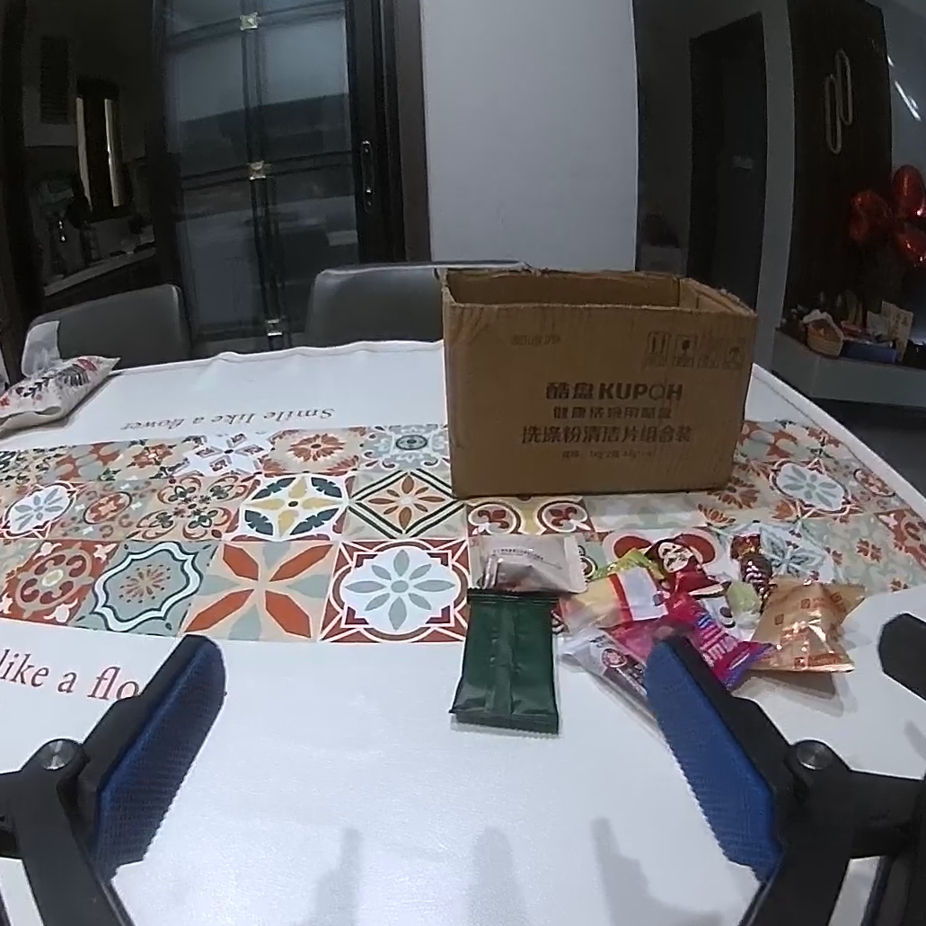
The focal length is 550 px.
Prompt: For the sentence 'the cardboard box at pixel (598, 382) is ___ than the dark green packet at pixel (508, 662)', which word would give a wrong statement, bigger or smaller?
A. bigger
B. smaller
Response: B

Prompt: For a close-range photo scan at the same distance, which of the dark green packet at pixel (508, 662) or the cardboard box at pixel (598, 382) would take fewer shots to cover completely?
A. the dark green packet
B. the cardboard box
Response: A

